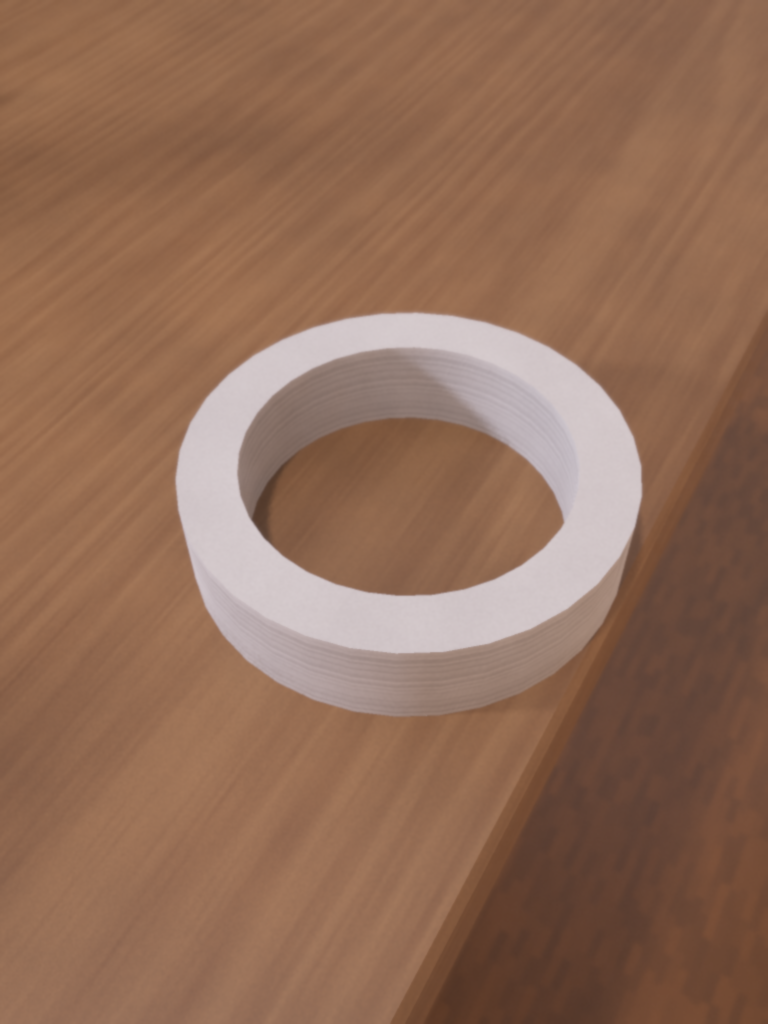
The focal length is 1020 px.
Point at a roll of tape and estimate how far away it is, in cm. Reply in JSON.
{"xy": [408, 633], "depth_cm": 19.6}
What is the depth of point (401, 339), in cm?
25.4
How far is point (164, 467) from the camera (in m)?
0.259
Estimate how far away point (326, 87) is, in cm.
38.9
